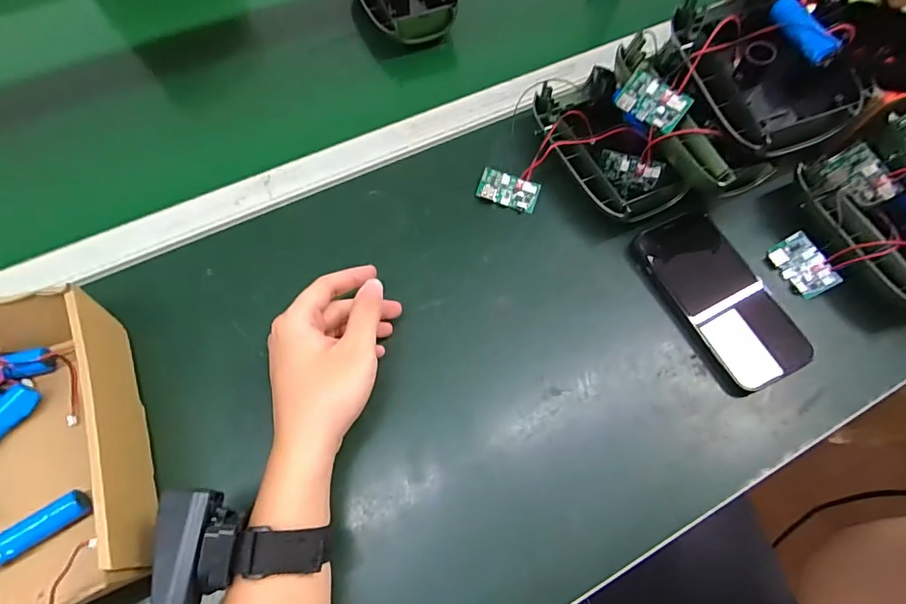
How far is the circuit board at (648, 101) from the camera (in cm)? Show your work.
Edges: (622, 85), (680, 121)
Real span ≈ 5.5 cm
Span in pixels = √((680 − 622)² + (121 − 85)²) = 68 px
Focal length ≈ 470 px
Depth = focal length × real span / span in pixels = 470 × 5.5 / 68 = 38.0 cm
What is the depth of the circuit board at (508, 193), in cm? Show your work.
Edges: (479, 181), (537, 200)
Real span ≈ 5.8 cm
Span in pixels = √((537 − 479)² + (200 − 181)²) = 61 px
Depth = focal length × real span / span in pixels = 470 × 5.8 / 61 = 44.7 cm
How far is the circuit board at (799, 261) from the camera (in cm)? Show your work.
Edges: (781, 240), (825, 292)
Real span ≈ 6.0 cm
Span in pixels = √((825 − 781)² + (292 − 240)²) = 68 px
Depth = focal length × real span / span in pixels = 470 × 6.0 / 68 = 41.5 cm
